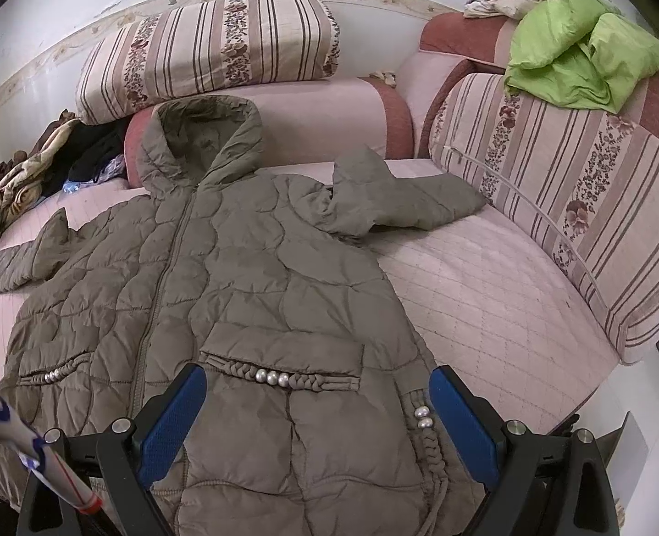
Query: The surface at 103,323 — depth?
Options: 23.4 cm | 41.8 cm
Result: 23.4 cm
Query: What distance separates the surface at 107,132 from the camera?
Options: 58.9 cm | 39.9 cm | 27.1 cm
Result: 58.9 cm
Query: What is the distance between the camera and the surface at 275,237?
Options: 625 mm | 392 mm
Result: 392 mm
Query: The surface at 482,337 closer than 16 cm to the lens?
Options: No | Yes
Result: No
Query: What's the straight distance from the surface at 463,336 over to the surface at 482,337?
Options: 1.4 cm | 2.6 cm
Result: 2.6 cm
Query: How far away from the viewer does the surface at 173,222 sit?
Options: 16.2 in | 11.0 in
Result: 16.2 in
